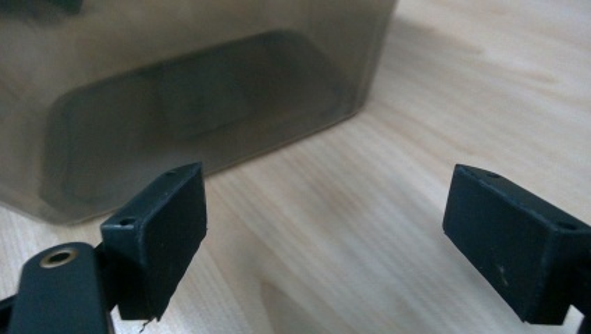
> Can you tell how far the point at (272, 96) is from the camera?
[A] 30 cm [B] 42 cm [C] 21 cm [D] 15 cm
D
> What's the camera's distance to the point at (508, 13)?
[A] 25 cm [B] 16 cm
A
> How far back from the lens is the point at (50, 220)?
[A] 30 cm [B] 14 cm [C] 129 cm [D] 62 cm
B
